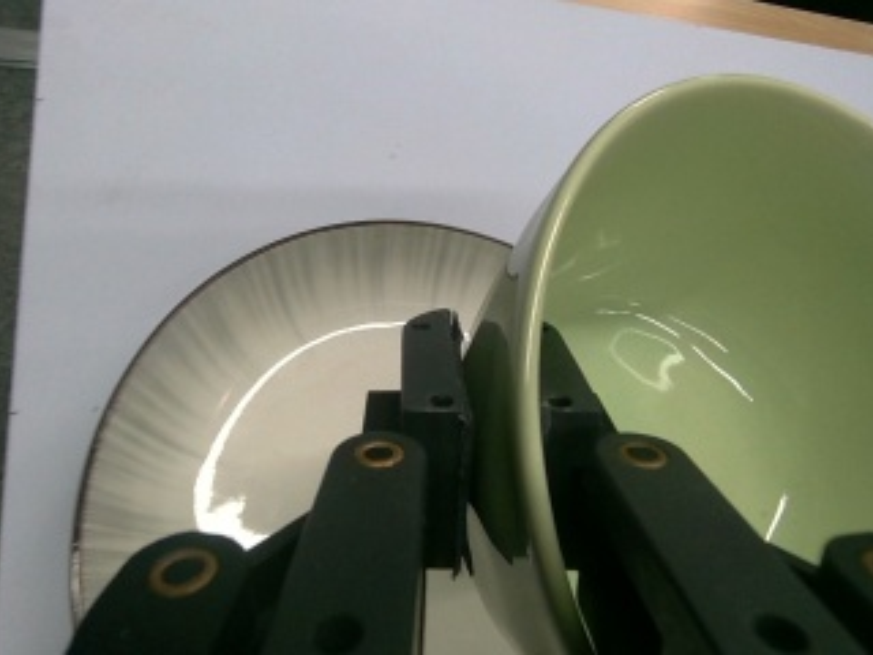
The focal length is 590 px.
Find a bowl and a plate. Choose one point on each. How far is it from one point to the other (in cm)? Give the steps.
Bowl: pixel (748, 263), depth ≈ 16.0 cm
Plate: pixel (235, 405), depth ≈ 17.3 cm
Offset in the image plane ≈ 14.8 cm
Depth offset = 17.3 - 16.0 = 1.3 cm
Distance = √(offset in the image plane² + depth offset²) = √(14.8² + 1.3²) = 14.9 cm
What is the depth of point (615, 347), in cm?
16.7
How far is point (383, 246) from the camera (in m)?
0.20
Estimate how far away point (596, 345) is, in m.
0.17
